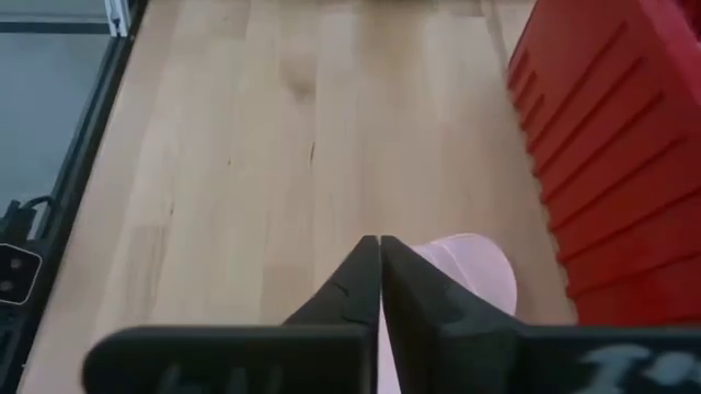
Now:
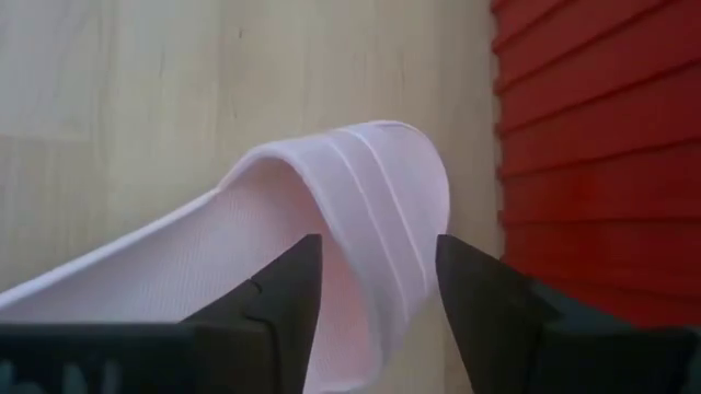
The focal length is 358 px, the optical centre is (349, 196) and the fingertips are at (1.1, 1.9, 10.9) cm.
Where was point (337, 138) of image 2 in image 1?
[430, 248]
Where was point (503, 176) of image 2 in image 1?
[563, 260]
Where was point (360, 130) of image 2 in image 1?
[443, 242]
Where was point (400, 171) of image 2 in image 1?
[468, 262]
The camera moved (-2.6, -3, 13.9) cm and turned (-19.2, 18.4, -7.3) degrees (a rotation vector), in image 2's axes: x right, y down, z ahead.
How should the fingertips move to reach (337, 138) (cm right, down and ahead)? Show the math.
Same point in image 1: (430, 248)
Lens distortion: small, but there's too little parallax to triangulate reliably
Depth by eye ≈ 15.1 cm
Right of the camera = (x - centre x) × depth / focal length = (337 - 349) × 15.1 / 358 = -0.5 cm
Down from the camera = (y - centre y) × depth / focal length = (138 - 196) × 15.1 / 358 = -2.4 cm
Offset = (right, down, depth) - fingertips = (-0.5, -2.4, 15.1) - (1.1, 1.9, 10.9) = (-1.6, -4.3, 4.2) cm
If I closed now, would that point be between the fingertips? no
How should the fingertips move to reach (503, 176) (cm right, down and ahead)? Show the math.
Same point in image 1: (563, 260)
Lens distortion: small
Without the rotation = (563, 260) rotated by (19.2, -18.4, 7.3) degrees = (425, 154)
Shift in x = 425 - 503 = -78 px
Pixels from centre = 425 - 349 = 76 px
Depth = (focal length × move right - pixels from centre × move ahead) / shift = (358 × (-2.6) - 76 × 13.9) / (-78) = (-930.8 - 1056.4) / (-78) = -1987.2 / (-78) = 25.5 cm
Right of the camera = (x - centre x) × depth / focal length = (503 - 349) × 25.5 / 358 = 11.0 cm
Down from the camera = (y - centre y) × depth / focal length = (176 - 196) × 25.5 / 358 = -1.4 cm
Offset = (right, down, depth) - fingertips = (11.0, -1.4, 25.5) - (1.1, 1.9, 10.9) = (9.9, -3.3, 14.6) cm
If I closed now, would that point be between the fingertips? no
